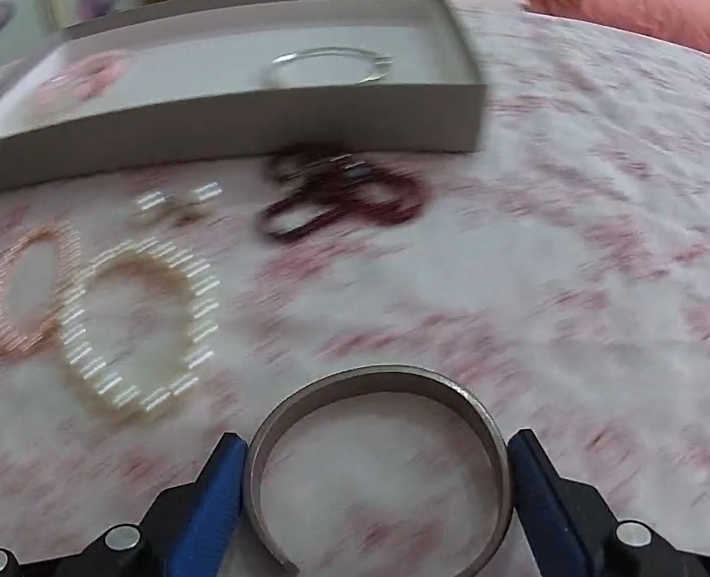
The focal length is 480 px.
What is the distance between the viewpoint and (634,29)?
2.783ft

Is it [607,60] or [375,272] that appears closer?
[375,272]

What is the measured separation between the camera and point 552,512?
8.0cm

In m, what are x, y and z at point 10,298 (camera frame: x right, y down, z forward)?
(-0.145, 0.002, 0.165)

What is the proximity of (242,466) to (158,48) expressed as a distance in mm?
347

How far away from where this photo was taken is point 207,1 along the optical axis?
0.33 meters

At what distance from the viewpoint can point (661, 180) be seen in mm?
199

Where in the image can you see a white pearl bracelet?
(138, 334)

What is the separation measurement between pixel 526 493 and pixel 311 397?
61 mm

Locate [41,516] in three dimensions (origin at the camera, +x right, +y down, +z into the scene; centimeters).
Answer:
(-9.4, 6.5, 10.9)

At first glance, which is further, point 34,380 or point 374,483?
point 34,380

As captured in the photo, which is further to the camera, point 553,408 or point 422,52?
point 422,52

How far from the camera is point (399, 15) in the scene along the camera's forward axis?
0.33 metres

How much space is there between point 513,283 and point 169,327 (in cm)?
11.6

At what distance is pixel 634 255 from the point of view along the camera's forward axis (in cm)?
16.6

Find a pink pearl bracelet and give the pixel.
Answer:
[29, 295]

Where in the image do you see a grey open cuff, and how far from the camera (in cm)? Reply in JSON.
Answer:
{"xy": [381, 381], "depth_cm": 13.2}

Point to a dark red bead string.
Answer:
(342, 193)

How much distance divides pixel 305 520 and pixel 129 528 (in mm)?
50

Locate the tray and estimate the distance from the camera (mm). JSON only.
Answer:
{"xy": [225, 146], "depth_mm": 206}

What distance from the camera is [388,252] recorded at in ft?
0.56

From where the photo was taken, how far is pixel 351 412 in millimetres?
130
